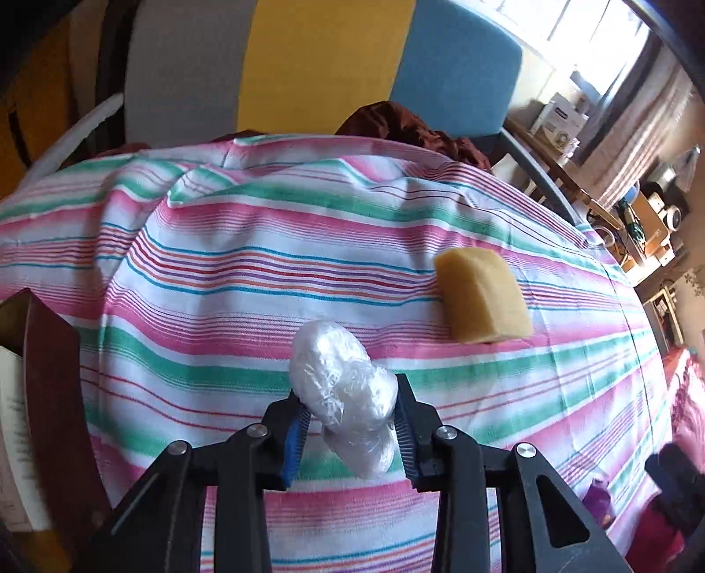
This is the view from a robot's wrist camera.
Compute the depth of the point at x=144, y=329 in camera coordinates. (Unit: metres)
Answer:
0.118 metres
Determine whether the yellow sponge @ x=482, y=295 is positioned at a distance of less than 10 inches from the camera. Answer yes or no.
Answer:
yes
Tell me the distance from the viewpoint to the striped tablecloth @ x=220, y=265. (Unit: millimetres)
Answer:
160 millimetres
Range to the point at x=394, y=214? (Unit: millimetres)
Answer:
214 millimetres
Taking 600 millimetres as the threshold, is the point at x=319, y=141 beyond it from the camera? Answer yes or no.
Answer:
no
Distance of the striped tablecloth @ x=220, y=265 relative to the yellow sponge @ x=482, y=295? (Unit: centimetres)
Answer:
16.6 centimetres
